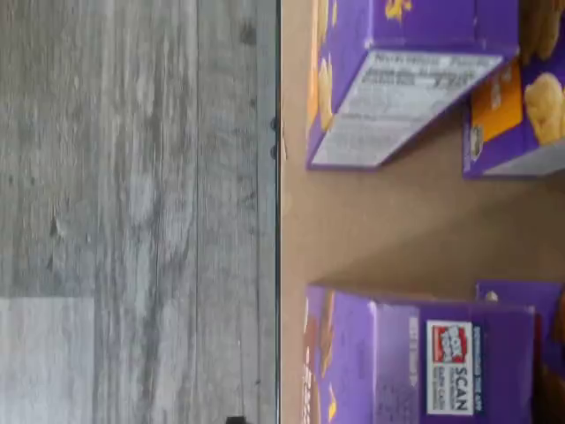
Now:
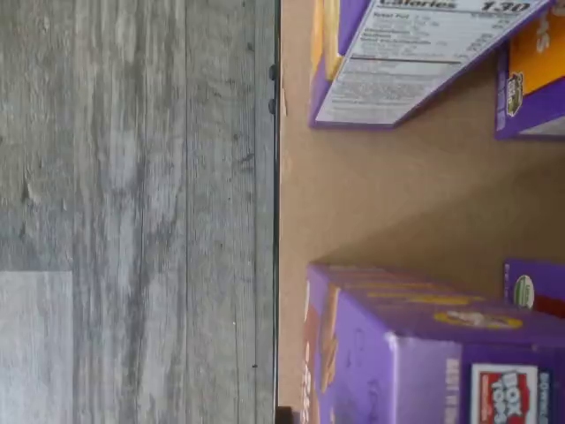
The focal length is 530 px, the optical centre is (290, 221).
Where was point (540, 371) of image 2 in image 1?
[474, 325]
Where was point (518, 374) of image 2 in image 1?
[459, 328]
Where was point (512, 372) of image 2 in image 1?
[454, 326]
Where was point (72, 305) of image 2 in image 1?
[94, 328]
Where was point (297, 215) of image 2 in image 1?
[295, 244]
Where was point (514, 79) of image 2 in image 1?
[475, 129]
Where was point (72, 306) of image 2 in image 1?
[94, 329]
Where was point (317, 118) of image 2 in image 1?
[313, 161]
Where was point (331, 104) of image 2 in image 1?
[325, 150]
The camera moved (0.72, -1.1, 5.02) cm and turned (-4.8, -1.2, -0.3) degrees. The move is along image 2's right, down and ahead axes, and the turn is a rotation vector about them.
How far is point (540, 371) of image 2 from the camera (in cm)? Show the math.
Same point in image 1: (474, 325)
Lens distortion: small
Without the rotation = (474, 325) rotated by (4.8, 1.2, 0.3) degrees = (484, 281)
Parallax in y = 281 - 371 = -90 px
Pixels from centre = 281 - 221 = 60 px
Depth = (focal length · move down - pixels from centre · move ahead) / parallax = (530 · (-1.1) - 60 · 5.02) / (-90) = (-583 - 301.2) / (-90) = -884.2 / (-90) = 9.8 cm
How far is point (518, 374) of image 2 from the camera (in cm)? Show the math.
Same point in image 1: (459, 328)
Lens distortion: small
Without the rotation = (459, 328) rotated by (4.8, 1.2, 0.3) degrees = (469, 284)
Parallax in y = 284 - 374 = -90 px
Pixels from centre = 284 - 221 = 63 px
Depth = (focal length · move down - pixels from centre · move ahead) / parallax = (530 · (-1.1) - 63 · 5.02) / (-90) = (-583 - 316.26) / (-90) = -899.26 / (-90) = 10.0 cm
